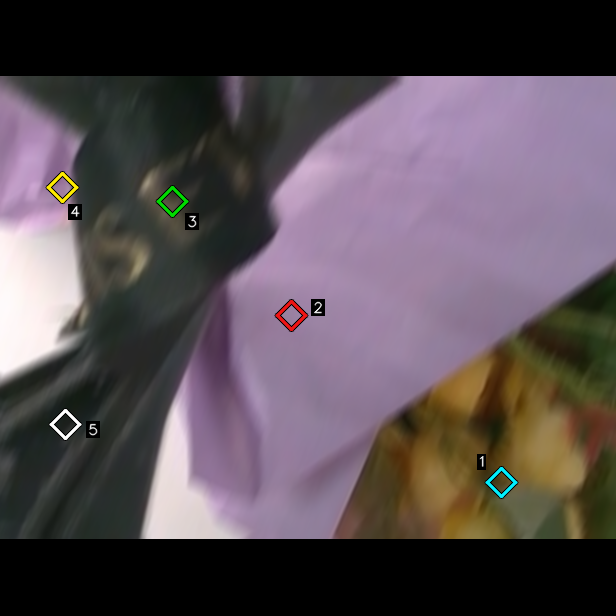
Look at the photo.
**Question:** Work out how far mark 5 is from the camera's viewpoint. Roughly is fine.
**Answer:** ~0.14 meters

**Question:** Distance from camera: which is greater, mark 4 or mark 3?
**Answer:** mark 4

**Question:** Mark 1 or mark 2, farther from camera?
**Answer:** mark 1

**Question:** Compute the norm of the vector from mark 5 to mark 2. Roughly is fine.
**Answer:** ~0.16 meters

